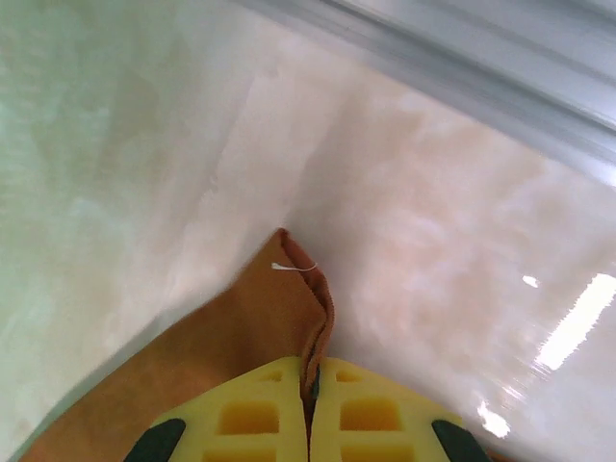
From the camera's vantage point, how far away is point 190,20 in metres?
0.11

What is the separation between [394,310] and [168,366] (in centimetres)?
7.8

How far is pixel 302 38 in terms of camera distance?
0.10 metres

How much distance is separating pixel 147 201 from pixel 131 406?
2.91 inches

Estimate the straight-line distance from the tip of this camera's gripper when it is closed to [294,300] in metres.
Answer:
0.02

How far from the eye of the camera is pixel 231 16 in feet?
0.35

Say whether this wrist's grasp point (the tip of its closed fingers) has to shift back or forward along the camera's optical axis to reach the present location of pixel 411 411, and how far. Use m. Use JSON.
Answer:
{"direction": "back", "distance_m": 0.028}

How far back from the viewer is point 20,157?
0.13m

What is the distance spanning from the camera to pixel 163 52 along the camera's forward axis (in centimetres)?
11.1

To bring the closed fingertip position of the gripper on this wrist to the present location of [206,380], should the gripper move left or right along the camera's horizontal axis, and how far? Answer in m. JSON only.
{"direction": "left", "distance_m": 0.034}

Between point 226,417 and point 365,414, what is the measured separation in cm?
2.6

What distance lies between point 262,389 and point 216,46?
0.304 ft

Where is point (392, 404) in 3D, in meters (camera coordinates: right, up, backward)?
(0.015, -0.031, -0.068)

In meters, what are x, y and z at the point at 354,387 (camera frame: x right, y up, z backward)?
(0.009, -0.030, -0.074)

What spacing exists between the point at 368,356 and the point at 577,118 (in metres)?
0.09

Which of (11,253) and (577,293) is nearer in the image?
(577,293)

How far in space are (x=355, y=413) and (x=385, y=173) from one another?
0.208 feet

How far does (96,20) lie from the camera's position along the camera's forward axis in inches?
4.44

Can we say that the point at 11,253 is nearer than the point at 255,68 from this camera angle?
No

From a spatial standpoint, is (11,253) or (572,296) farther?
(11,253)

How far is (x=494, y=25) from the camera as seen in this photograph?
9.7 cm

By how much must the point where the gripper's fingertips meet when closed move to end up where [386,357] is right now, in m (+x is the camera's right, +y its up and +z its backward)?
(0.024, -0.003, -0.024)

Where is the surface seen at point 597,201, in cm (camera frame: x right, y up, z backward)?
(7.6, 0.9, -9.8)

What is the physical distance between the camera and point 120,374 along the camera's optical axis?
0.13 meters

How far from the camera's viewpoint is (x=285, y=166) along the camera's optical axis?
111mm
